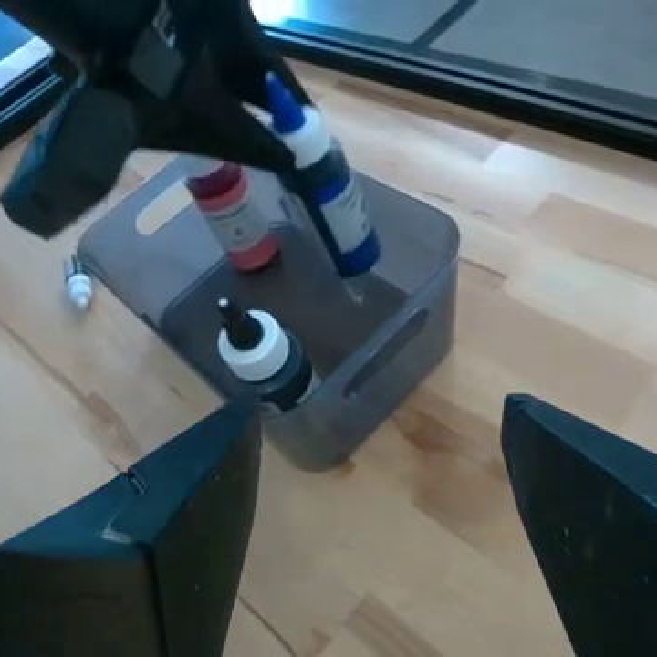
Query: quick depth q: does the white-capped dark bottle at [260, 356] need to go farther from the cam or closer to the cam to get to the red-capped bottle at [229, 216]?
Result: Farther
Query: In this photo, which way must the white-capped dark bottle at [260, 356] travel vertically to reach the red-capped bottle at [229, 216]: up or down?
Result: Up
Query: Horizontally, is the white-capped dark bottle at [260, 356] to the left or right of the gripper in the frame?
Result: Left
